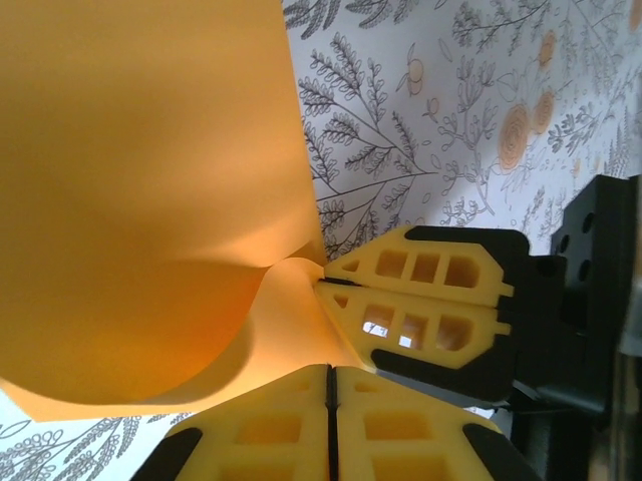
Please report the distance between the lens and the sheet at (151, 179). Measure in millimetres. 97 millimetres
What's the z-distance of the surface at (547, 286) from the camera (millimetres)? 113 millimetres
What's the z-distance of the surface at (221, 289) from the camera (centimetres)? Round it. 12 centimetres
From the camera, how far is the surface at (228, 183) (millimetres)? 112 millimetres
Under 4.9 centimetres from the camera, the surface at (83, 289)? no
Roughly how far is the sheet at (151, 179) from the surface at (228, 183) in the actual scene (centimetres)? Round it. 2 centimetres
